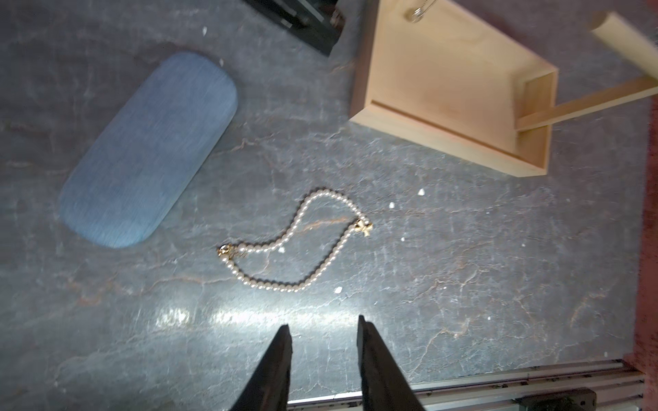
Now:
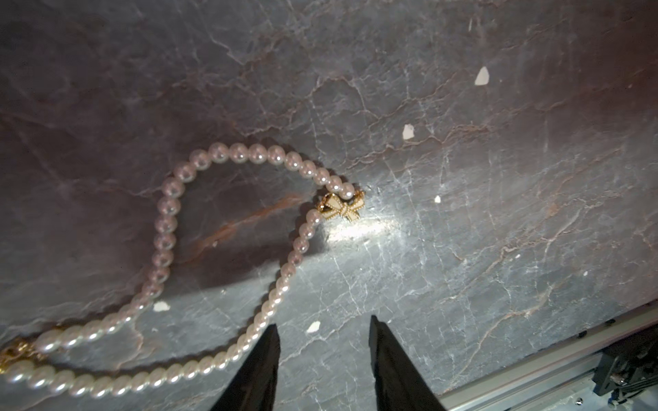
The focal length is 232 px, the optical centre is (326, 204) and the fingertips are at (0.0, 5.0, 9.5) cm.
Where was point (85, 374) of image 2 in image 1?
[240, 273]
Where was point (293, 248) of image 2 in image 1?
[339, 241]
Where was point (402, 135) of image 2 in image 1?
[389, 206]
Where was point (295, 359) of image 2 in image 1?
[325, 307]
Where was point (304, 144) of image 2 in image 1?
[353, 198]
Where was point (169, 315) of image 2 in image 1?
[282, 256]
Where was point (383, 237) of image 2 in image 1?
[377, 250]
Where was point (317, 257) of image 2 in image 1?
[348, 249]
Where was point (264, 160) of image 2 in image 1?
[339, 199]
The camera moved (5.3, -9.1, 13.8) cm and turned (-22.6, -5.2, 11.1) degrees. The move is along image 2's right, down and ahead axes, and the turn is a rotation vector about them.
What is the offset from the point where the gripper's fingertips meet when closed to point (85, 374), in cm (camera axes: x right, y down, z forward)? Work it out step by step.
In image 1: (240, 273)
Lens distortion: small
Without the rotation = (240, 273) rotated by (22.6, 5.2, -11.1) degrees = (272, 192)
Parallax in x = 272 - 85 = 187 px
Pixels from centre = 272 - 326 = -54 px
Depth = (focal length × move right - pixels from centre × move ahead) / parallax = (232 × 5.3 - (-54) × 13.8) / 187 = (1229.6 - (-745.2)) / 187 = 1974.8 / 187 = 10.6 cm
Right of the camera ≈ -11.1 cm
Down from the camera ≈ 7.3 cm
From the fingertips = (right, down, depth) - fingertips = (-11.1, 7.3, 10.6) - (0.0, 5.0, 9.5) = (-11.1, 2.3, 1.1) cm
Between the fingers? no
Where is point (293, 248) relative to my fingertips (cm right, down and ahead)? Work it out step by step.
In image 1: (339, 241)
Lens distortion: small
Without the rotation = (339, 241) rotated by (22.6, 5.2, -11.1) degrees = (359, 143)
Parallax in y = 143 - 248 = -105 px
Pixels from centre = 143 - 204 = -61 px
Depth = (focal length × move down - pixels from centre × move ahead) / parallax = (232 × (-9.1) - (-61) × 13.8) / (-105) = (-2111.2 - (-841.8)) / (-105) = -1269.4 / (-105) = 12.1 cm
Right of the camera = (x - centre x) × depth / focal length = (293 - 326) × 12.1 / 232 = -1.7 cm
Down from the camera = (y - centre y) × depth / focal length = (248 - 204) × 12.1 / 232 = 2.3 cm
From the fingertips = (right, down, depth) - fingertips = (-1.7, 2.3, 12.1) - (0.0, 5.0, 9.5) = (-1.7, -2.7, 2.6) cm
Between the fingers? no
